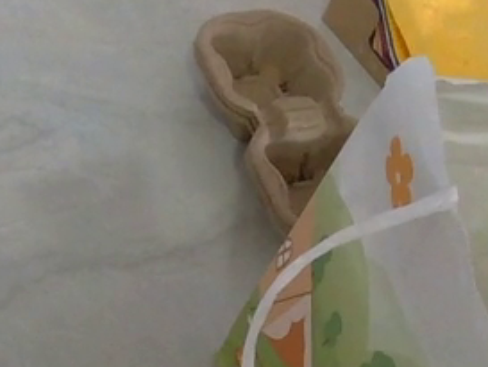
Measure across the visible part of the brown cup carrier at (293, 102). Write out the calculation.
Physical size ≈ 9.4 cm
Edges: (233, 132), (342, 78)
Size in pixels = √((342 - 233)² + (132 - 78)²) = 122 px
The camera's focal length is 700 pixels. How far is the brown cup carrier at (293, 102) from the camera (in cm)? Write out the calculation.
Distance = focal length · physical size / size in pixels = 700 · 9.4 / 122 = 53.9 cm
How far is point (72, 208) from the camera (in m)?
0.480
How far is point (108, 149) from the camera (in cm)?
51.5
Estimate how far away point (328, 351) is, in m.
0.293
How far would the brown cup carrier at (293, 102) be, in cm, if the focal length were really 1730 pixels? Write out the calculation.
Distance = focal length · physical size / size in pixels = 1730 · 9.4 / 122 = 133.3 cm
